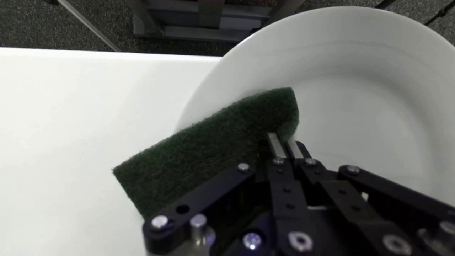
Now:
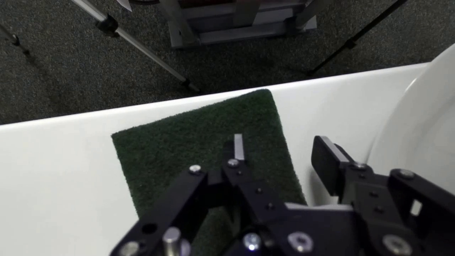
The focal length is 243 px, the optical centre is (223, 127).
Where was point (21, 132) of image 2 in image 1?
out of view
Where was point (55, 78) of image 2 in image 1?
[0, 42]
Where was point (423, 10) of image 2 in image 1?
hidden
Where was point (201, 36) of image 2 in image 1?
[165, 29]
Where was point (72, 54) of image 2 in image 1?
[24, 21]
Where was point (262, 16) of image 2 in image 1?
[227, 22]
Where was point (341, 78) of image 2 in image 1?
[184, 59]
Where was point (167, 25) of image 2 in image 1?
[133, 11]
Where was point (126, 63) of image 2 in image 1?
[83, 41]
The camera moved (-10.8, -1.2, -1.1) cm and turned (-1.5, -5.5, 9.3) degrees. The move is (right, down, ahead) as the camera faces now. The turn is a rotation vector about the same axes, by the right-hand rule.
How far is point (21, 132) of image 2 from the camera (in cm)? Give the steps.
Match in image 1: out of view, so can't triangulate
Estimated depth ≈ 18.9 cm
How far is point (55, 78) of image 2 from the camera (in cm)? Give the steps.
Match in image 1: (0, 42)
Lens distortion: small
Corrected for the turn = (0, 42) rotated by (1.5, 5.5, -9.3) degrees = (28, 75)
Shift in x = 28 − 55 = -27 px
Pixels from centre = 28 − 223 = -195 px
Depth = (focal length × move right − pixels from centre × move ahead) / shift = (243 × (-10.8) − (-195) × (-1.1)) / (-27) = (-2624.4 − 214.5) / (-27) = -2838.9 / (-27) = 105.1 cm
